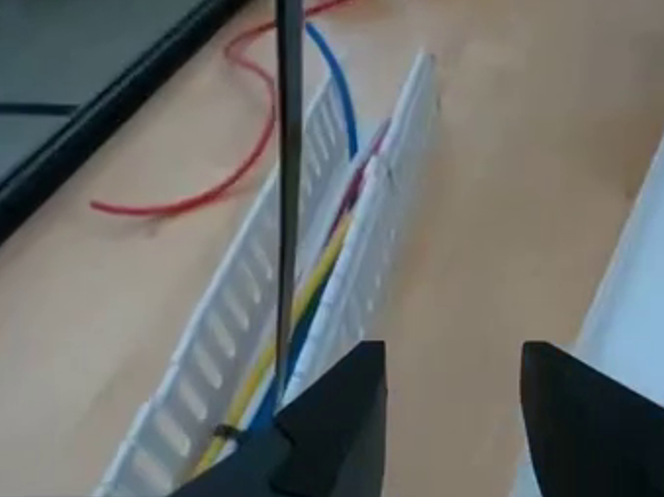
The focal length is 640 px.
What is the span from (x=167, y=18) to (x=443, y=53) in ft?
8.19

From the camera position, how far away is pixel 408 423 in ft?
0.76

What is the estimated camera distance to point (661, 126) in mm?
318

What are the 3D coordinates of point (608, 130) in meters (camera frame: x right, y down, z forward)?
(0.148, -0.063, 0.325)

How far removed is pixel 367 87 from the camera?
0.41 m

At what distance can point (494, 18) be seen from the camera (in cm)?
44.3

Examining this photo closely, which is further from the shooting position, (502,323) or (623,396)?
(502,323)

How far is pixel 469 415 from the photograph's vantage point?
22.8cm

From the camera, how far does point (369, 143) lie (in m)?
0.35

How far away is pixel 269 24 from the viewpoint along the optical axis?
0.52 meters

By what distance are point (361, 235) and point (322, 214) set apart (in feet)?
0.22

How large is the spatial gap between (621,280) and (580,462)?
0.20 meters

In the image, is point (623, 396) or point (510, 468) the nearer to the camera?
point (623, 396)

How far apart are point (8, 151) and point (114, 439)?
2177mm

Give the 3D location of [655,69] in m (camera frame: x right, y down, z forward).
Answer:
(0.190, -0.106, 0.354)

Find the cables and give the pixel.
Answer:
(314, 278)

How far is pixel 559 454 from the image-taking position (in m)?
0.08

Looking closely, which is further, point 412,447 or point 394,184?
point 394,184
